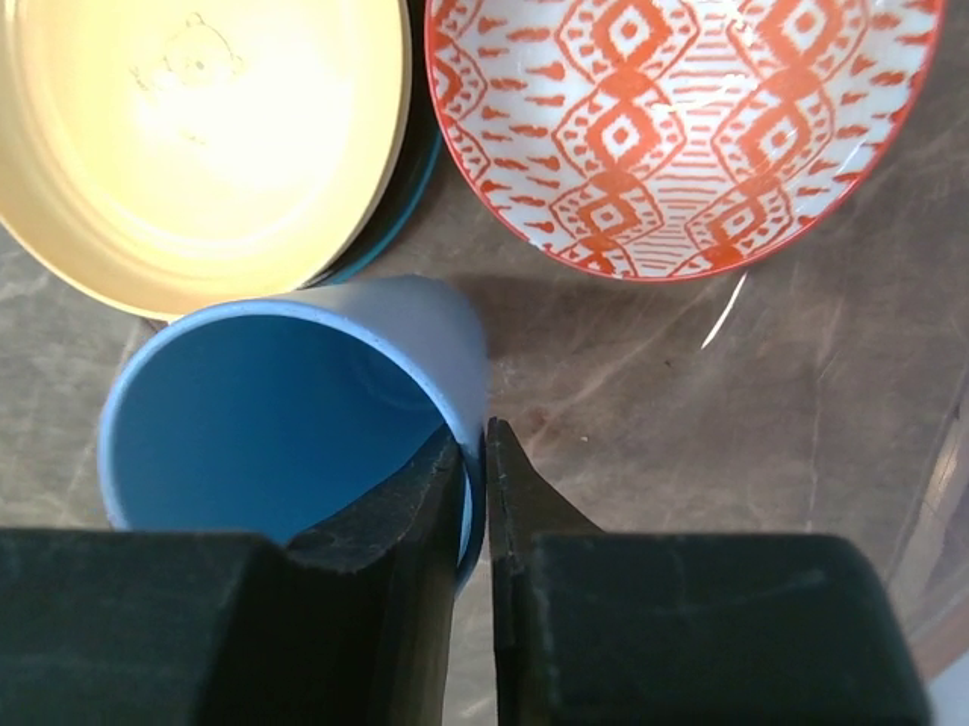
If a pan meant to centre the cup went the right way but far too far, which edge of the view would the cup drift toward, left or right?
Right.
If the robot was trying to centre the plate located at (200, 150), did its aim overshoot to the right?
Yes.
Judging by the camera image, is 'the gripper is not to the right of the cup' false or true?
False.
